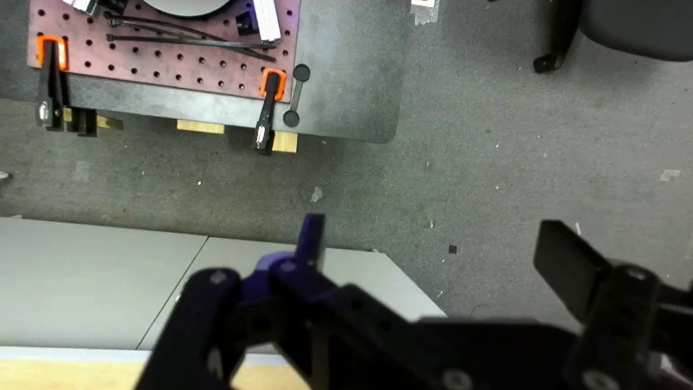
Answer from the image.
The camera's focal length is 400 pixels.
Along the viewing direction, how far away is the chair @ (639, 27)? ~109.6cm
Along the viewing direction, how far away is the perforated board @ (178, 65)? ~47.9cm
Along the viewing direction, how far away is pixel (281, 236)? ~136.1cm
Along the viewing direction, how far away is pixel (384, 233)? ~143.3cm
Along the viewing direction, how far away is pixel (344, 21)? ~51.4cm
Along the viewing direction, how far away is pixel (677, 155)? ~163.3cm
